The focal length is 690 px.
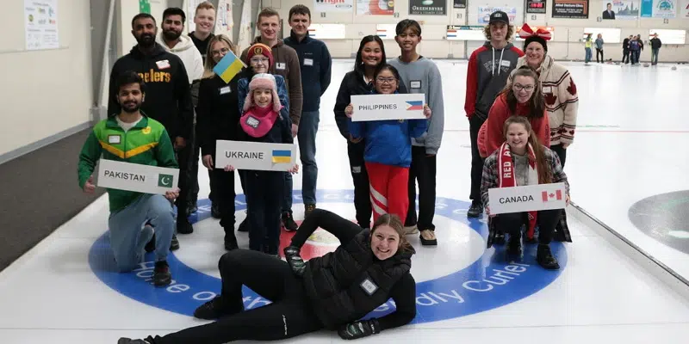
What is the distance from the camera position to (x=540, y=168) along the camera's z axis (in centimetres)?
421

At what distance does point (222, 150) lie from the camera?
4.13m

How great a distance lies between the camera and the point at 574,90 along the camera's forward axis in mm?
4730

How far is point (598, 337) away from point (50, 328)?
260 centimetres

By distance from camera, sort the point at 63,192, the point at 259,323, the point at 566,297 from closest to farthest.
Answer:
the point at 259,323 < the point at 566,297 < the point at 63,192

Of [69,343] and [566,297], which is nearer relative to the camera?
[69,343]

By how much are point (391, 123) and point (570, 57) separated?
33.5 metres

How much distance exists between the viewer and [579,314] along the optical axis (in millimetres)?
3512

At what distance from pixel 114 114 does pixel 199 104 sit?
0.60 meters

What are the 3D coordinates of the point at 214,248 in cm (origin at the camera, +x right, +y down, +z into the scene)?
(-88, 51, 461)

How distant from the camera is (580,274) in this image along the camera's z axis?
4.12m

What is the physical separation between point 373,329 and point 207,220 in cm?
245

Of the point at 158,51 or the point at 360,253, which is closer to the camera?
the point at 360,253

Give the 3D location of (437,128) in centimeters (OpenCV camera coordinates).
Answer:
(64, -30, 466)

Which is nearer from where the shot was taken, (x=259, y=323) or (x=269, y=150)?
(x=259, y=323)

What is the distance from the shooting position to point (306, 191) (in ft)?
17.6

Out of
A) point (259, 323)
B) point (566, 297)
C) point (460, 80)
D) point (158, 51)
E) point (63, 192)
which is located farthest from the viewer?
point (460, 80)

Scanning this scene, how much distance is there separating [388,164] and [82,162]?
1.88 metres

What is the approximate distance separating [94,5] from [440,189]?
6438mm

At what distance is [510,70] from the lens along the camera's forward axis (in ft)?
16.9

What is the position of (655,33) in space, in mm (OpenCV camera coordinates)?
(15520, -6934, 34156)

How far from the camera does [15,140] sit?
7.56m

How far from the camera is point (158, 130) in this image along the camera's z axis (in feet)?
13.4
